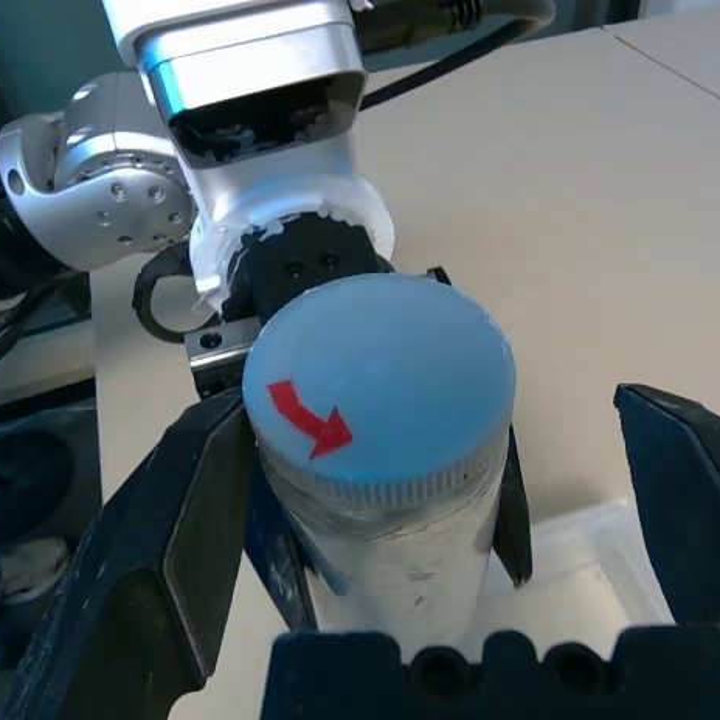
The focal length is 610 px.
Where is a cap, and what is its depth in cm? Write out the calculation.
Position in the image: (379, 379)
Opposite edges: (244, 389), (514, 389)
Size in pixels = 514 - 244 = 270 px
True size: about 5.4 cm
Depth = focal length * true size / size in pixels = 610 * 5.4 / 270 = 12.2 cm
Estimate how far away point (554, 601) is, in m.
0.29
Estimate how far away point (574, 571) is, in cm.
29.9
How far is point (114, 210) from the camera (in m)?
0.24
